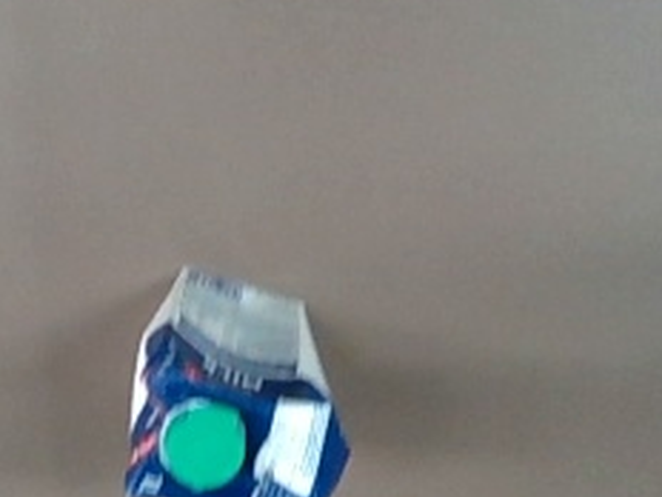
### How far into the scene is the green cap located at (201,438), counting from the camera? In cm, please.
43.2 cm

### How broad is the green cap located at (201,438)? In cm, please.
3.2 cm

